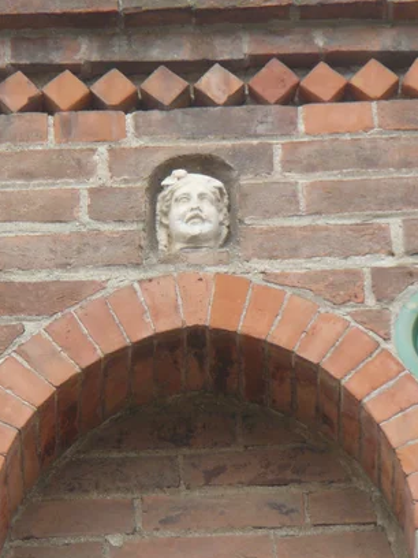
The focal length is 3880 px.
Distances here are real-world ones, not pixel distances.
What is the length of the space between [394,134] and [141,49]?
30.8 inches

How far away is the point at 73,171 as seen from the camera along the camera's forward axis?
35.3 ft

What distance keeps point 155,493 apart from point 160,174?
93 cm

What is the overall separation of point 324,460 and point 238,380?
323mm

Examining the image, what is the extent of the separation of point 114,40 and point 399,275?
3.95 feet

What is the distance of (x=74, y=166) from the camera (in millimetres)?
10786

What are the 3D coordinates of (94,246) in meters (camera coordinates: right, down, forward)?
(-0.31, -0.09, 10.59)

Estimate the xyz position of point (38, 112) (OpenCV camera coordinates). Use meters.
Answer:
(-0.48, -0.47, 10.97)

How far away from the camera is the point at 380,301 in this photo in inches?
410

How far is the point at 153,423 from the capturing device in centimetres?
1074

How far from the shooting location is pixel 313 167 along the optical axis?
10764 mm

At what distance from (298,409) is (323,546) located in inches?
18.0

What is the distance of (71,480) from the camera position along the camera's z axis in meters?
10.6

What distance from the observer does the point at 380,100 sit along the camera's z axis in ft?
36.0

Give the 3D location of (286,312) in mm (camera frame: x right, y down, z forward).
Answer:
(207, 90, 10399)

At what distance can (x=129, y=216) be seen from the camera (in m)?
10.7

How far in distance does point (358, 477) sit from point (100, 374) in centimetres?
77

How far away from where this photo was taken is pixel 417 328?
34.1 ft
